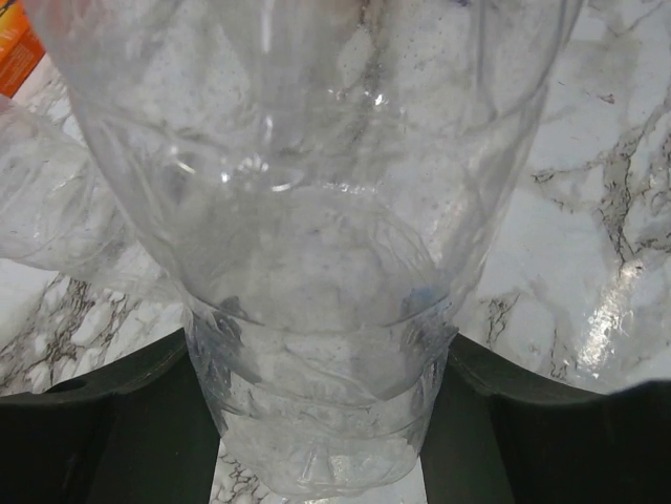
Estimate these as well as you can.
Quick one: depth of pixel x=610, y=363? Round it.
22 centimetres.
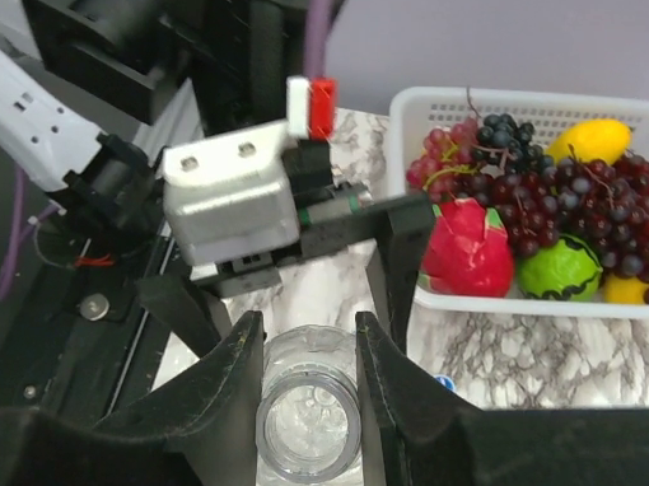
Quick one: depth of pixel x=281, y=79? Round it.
22 centimetres.
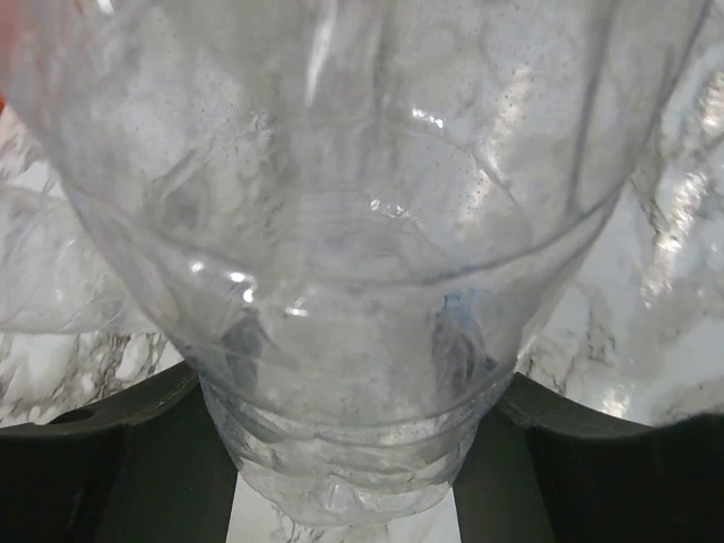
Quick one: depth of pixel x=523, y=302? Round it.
25 centimetres.
